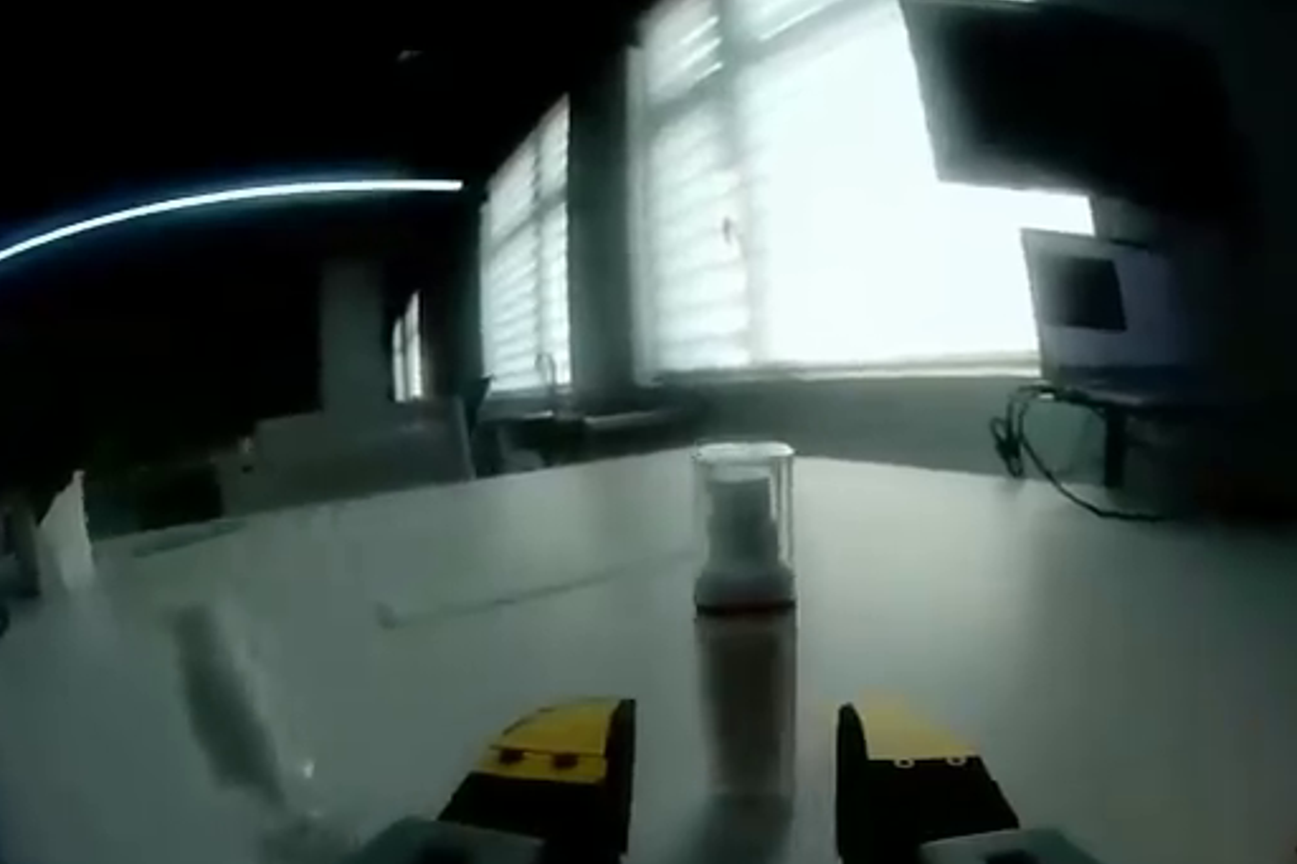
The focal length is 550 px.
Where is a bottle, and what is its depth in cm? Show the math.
Location: (748, 530)
Endpoints: (704, 529), (790, 528)
Size in the image = sqrt((790 - 704)^2 + (529 - 528)^2) = 86 px
Real size ≈ 2.3 cm
Depth = focal length * real size / size in the image = 550 * 2.3 / 86 = 14.7 cm
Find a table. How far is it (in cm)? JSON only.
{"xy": [1105, 652], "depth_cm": 22.6}
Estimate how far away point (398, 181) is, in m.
2.768
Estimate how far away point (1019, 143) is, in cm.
59.0
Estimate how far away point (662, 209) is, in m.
1.890
